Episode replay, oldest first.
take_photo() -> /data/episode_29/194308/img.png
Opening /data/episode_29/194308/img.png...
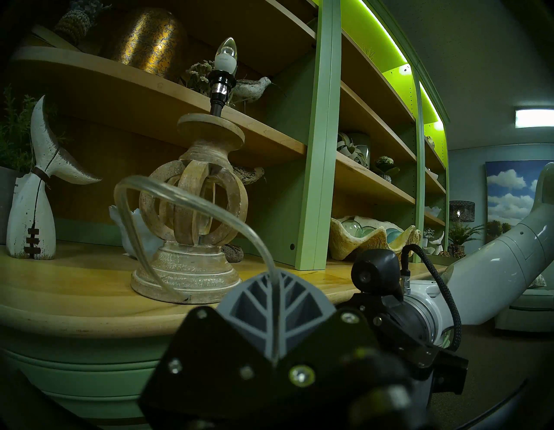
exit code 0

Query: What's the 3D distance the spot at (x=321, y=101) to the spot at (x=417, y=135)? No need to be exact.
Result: 96 centimeters.
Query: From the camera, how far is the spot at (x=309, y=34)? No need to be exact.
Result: 55 centimeters.
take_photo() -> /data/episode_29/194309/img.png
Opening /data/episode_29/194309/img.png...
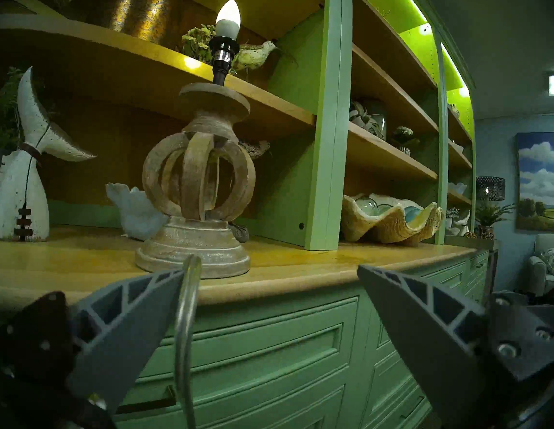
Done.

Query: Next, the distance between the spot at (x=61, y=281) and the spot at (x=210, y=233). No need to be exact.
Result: 15 centimeters.
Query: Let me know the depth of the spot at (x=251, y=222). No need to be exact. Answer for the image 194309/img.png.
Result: 73 centimeters.
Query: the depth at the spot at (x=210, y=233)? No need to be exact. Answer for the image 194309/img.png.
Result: 27 centimeters.
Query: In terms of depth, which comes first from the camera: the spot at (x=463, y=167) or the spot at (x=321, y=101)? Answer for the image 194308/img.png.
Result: The spot at (x=321, y=101).
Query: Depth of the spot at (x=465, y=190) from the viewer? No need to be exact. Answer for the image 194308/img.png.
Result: 267 centimeters.
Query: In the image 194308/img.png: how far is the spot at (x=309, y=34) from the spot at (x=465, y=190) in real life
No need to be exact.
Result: 340 centimeters.
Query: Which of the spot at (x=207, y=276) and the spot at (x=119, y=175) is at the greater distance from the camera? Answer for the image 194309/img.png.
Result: The spot at (x=119, y=175).
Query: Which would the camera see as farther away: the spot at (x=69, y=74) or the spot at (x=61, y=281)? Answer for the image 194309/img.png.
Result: The spot at (x=69, y=74).
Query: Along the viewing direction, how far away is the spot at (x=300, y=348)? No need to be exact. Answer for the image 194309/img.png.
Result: 35 centimeters.
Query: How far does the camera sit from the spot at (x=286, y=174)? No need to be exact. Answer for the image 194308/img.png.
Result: 61 centimeters.
